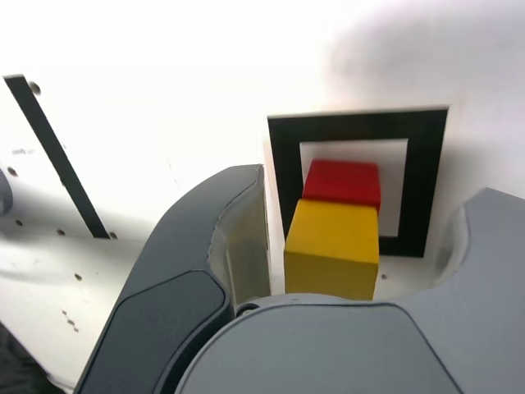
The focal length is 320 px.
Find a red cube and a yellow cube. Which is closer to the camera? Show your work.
Red cube: pixel (347, 182), depth ≈ 17.6 cm
Yellow cube: pixel (332, 241), depth ≈ 14.3 cm
Comparison: 14.3 < 17.6
Closer to the camera: yellow cube
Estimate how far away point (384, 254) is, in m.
0.227
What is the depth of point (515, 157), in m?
0.168
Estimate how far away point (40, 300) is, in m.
0.415
